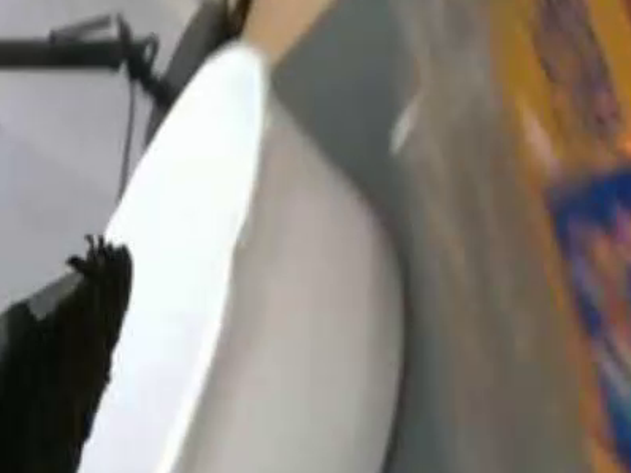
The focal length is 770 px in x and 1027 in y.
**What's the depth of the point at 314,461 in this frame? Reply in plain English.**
The point at 314,461 is at a depth of 0.268 m.

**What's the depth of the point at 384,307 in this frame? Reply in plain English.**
The point at 384,307 is at a depth of 0.304 m.

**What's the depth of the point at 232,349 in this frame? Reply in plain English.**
The point at 232,349 is at a depth of 0.246 m.

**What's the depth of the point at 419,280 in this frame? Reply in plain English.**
The point at 419,280 is at a depth of 0.317 m.

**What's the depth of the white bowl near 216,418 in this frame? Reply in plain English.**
The white bowl near 216,418 is at a depth of 0.243 m.

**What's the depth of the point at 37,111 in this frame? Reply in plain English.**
The point at 37,111 is at a depth of 1.155 m.

